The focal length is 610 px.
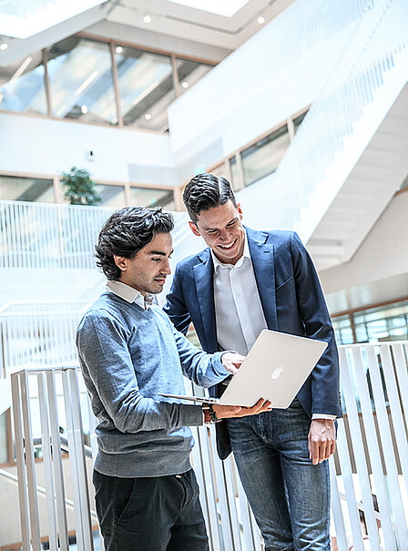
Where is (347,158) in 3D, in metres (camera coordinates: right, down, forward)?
(1.59, -1.30, 6.73)

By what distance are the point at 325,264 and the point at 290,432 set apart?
6.56 meters

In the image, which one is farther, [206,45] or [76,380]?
[206,45]

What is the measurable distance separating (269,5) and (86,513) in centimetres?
998

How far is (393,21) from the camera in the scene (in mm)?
6340

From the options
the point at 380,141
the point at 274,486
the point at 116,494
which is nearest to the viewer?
the point at 116,494

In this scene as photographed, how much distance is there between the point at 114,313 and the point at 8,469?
771 cm

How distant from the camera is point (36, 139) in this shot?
33.9ft

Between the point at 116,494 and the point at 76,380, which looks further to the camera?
the point at 76,380

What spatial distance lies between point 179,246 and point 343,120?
2927 mm

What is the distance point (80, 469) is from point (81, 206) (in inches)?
270

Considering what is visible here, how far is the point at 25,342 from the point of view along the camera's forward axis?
7.47 metres

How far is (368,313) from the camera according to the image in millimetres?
9773

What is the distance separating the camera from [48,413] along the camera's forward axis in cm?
218

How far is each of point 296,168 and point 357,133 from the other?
0.96 meters

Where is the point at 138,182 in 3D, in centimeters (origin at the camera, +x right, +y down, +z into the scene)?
(-120, -171, 1118)

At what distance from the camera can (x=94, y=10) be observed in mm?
9383

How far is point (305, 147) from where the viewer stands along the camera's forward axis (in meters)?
7.30

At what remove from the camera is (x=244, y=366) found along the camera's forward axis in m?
1.53

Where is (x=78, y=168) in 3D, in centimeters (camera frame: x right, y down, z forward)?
(-216, -184, 1049)

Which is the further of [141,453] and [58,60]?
[58,60]

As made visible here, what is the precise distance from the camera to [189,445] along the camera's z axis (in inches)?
66.2

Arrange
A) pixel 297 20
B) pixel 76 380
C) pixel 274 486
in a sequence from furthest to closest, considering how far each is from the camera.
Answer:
pixel 297 20 → pixel 76 380 → pixel 274 486
